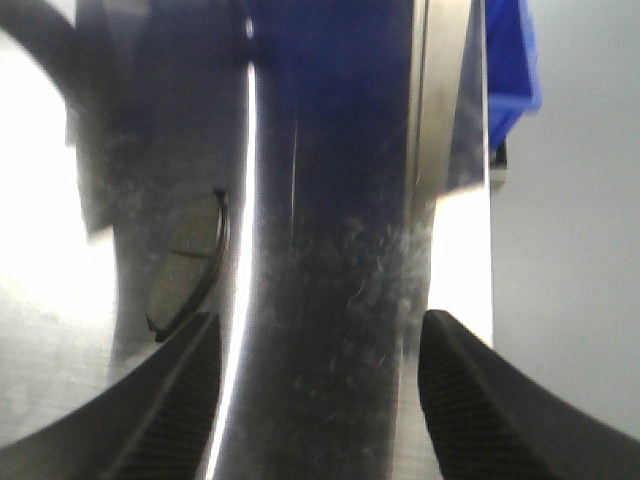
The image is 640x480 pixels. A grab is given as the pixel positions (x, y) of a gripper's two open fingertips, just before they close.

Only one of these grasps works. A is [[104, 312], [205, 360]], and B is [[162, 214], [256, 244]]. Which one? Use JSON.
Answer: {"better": "B", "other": "slips"}

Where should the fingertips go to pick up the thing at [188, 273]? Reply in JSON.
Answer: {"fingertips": [[157, 253], [234, 269]]}

